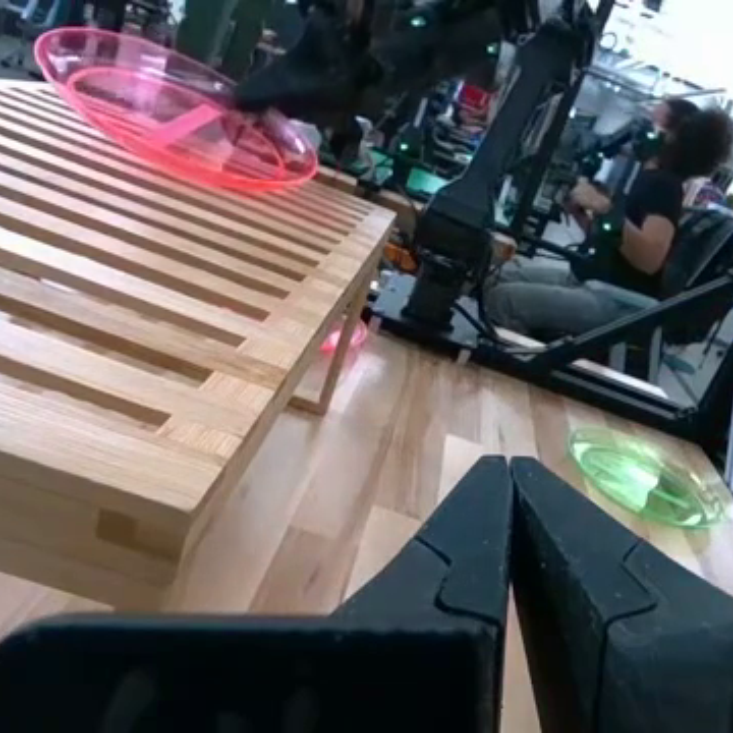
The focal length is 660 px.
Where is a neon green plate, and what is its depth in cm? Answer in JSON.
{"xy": [656, 487], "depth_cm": 65.3}
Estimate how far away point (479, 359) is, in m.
0.796
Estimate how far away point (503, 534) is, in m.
0.075
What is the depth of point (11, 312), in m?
0.180
